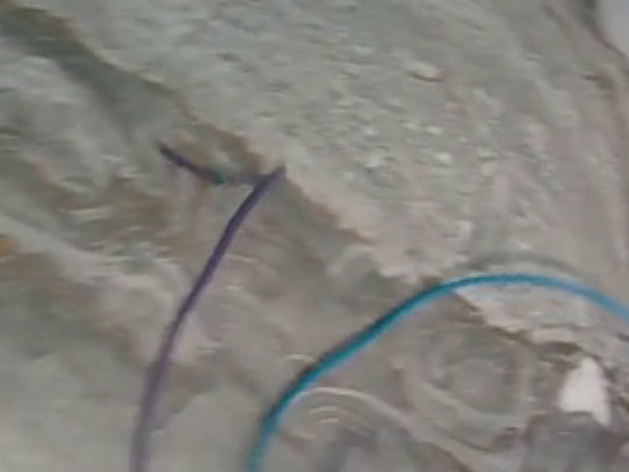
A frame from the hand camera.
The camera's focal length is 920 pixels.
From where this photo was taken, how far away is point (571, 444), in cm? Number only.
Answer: 26
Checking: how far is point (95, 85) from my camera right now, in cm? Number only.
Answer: 20
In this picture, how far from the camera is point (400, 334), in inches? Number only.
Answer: 9
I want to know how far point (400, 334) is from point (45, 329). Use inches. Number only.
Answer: 4
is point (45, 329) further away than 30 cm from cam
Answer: no
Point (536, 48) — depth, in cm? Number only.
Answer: 27
